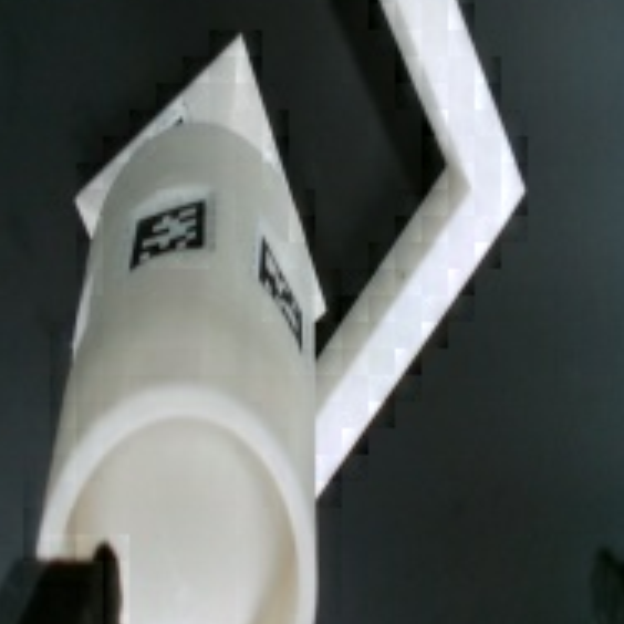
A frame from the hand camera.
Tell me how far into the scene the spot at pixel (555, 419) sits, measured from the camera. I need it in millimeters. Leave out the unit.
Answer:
312
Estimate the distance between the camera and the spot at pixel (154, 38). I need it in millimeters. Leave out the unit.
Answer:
240
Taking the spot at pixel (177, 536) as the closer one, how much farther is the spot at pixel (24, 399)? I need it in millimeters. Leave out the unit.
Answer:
138
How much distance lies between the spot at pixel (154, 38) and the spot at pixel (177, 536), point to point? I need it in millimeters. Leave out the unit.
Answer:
156
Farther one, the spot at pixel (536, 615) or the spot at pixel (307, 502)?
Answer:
spot at pixel (536, 615)
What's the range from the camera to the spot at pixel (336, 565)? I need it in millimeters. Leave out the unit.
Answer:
311
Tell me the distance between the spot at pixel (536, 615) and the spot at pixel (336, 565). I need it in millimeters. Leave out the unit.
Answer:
137
